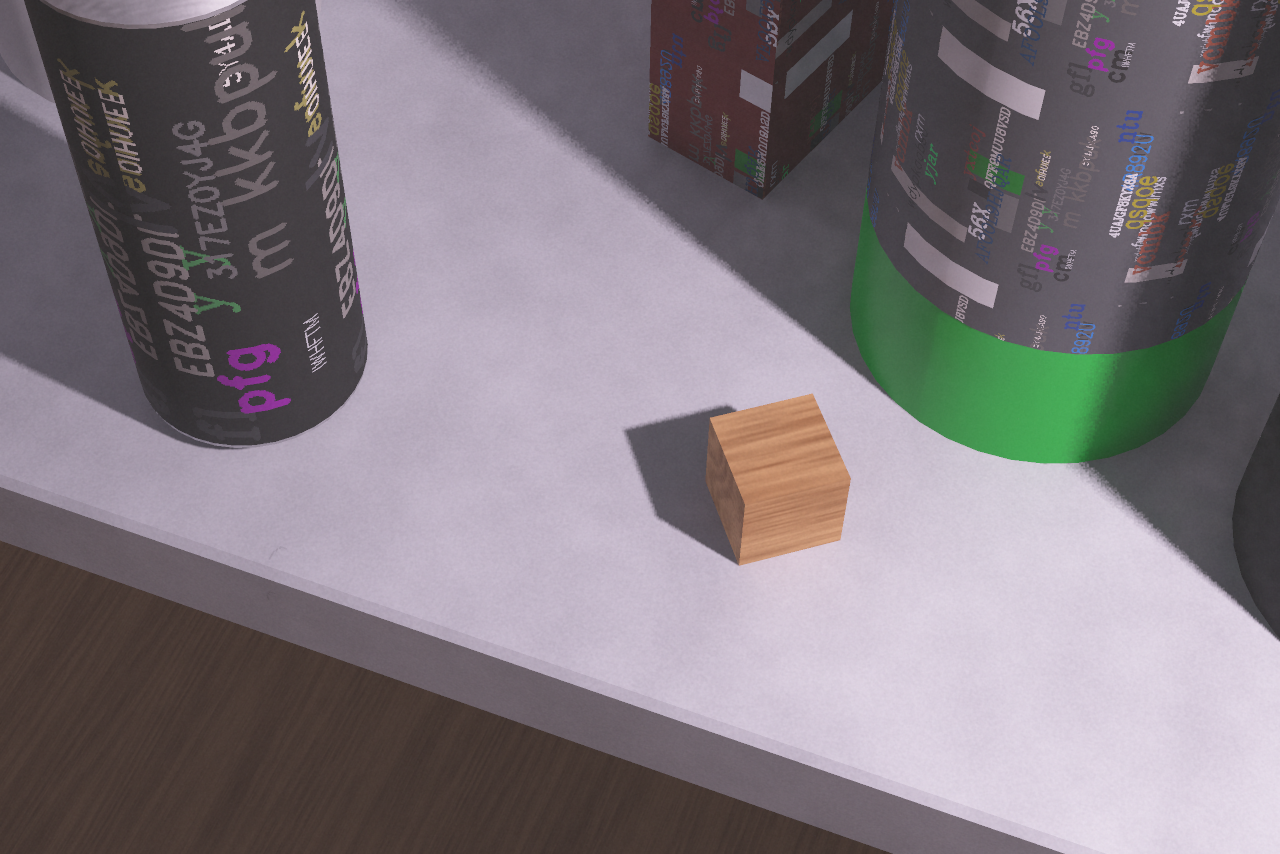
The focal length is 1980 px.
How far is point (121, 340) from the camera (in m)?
0.472
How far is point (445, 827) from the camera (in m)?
1.092
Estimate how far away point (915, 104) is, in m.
0.400
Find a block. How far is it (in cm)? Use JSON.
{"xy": [776, 479], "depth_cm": 42.2}
